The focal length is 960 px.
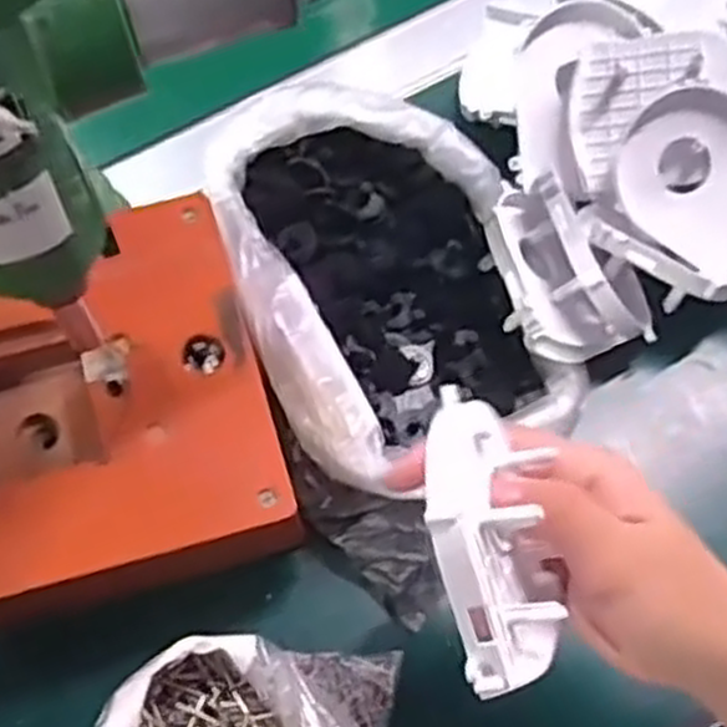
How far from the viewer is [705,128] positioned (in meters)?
0.44

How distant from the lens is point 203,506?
14.59 inches

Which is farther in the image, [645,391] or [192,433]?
[645,391]

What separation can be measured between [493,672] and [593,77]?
29.7 centimetres

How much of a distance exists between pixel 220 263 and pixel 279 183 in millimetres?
70

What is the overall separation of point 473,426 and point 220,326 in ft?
0.49

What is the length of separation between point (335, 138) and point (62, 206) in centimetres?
22.4

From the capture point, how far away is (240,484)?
1.216ft

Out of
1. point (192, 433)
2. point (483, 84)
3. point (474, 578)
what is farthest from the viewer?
point (483, 84)

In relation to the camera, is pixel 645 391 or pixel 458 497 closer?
pixel 458 497

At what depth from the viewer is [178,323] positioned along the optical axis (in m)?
0.40

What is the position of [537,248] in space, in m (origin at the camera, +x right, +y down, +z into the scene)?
(0.083, -0.053, 0.468)

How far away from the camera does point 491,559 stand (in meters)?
0.27

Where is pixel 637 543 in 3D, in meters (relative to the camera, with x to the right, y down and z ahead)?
(0.086, 0.056, 0.291)

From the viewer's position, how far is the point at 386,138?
0.47 metres

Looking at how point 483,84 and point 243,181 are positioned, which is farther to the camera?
point 483,84

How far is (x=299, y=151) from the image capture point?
474mm

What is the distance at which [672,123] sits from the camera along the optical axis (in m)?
0.44

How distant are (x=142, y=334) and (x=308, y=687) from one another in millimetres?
157

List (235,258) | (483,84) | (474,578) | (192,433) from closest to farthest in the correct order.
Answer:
(474,578) < (192,433) < (235,258) < (483,84)

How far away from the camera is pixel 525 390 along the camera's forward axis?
457mm

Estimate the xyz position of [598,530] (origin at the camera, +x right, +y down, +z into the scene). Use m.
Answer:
(0.073, 0.052, 0.289)

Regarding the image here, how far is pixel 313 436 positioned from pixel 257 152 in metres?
0.14
